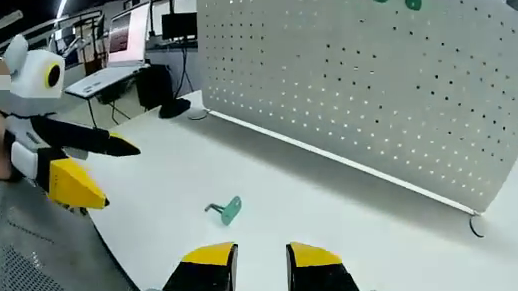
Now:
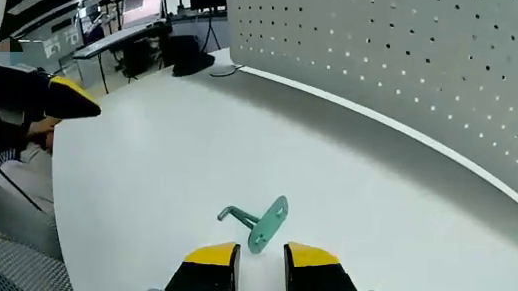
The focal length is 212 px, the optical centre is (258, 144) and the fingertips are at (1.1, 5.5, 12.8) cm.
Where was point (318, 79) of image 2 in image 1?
[272, 121]
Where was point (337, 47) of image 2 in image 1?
[292, 95]
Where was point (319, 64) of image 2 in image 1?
[272, 110]
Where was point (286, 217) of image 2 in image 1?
[241, 208]
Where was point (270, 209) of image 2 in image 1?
[231, 202]
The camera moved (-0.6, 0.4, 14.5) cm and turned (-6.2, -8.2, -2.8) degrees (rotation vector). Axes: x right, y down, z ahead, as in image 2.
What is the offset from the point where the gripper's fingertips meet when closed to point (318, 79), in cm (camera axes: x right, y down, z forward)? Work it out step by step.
Match in image 1: (272, 121)
Lens distortion: too large to triangulate
Estimated depth ≈ 29.4 cm
Right of the camera ≈ 8.8 cm
Down from the camera ≈ -9.6 cm
From the fingertips = (right, down, depth) - fingertips = (8.8, -9.6, 29.4) - (1.1, 5.5, 12.8) = (7.7, -15.1, 16.6) cm
Between the fingers? no
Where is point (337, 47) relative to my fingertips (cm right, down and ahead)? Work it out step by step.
Match in image 1: (292, 95)
Lens distortion: too large to triangulate
Estimated depth ≈ 24.5 cm
Right of the camera ≈ 10.4 cm
Down from the camera ≈ -12.8 cm
From the fingertips = (right, down, depth) - fingertips = (10.4, -12.8, 24.5) - (1.1, 5.5, 12.8) = (9.3, -18.3, 11.7) cm
Between the fingers? no
